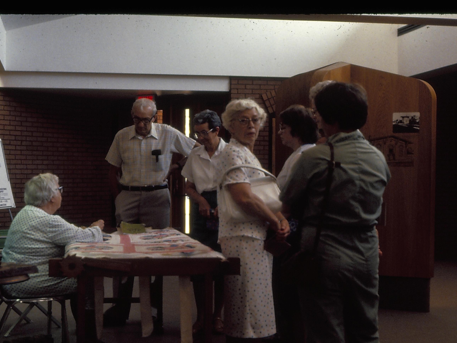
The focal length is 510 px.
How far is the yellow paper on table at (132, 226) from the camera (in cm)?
370.1
